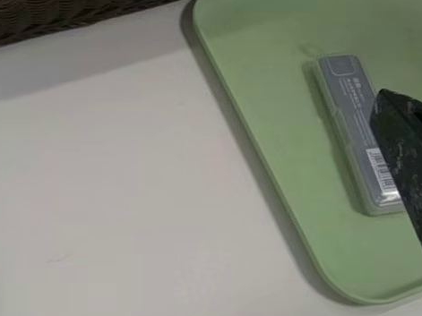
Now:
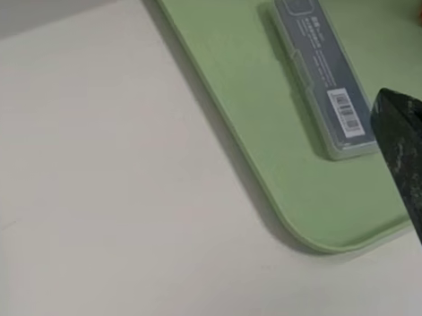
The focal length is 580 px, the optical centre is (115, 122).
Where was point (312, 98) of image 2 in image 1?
[351, 156]
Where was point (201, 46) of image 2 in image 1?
[247, 100]
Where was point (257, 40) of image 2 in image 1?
[300, 97]
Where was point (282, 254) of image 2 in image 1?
[317, 303]
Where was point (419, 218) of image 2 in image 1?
on the gripper
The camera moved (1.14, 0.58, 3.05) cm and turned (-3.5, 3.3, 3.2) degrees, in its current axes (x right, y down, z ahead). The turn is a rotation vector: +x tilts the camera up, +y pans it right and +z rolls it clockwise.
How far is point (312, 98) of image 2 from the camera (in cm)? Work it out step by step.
In image 1: (351, 156)
Lens distortion: small
Corrected for the turn = (351, 156) rotated by (3.5, -3.3, -3.2) degrees = (313, 108)
Parallax in y = 108 − 98 = 10 px
Pixels from centre = 108 − 122 = -14 px
Depth = (focal length × move down − pixels from centre × move ahead) / parallax = (580 × 0.58 − (-14) × 3.05) / 10 = (336.4 − (-42.7)) / 10 = 379.1 / 10 = 37.9 cm
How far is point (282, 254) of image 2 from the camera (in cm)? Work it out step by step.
In image 1: (317, 303)
Lens distortion: small
Corrected for the turn = (317, 303) rotated by (3.5, -3.3, -3.2) degrees = (286, 252)
Parallax in x = 286 − 282 = 4 px, too small to triangulate
Depth by eye ≈ 33.9 cm
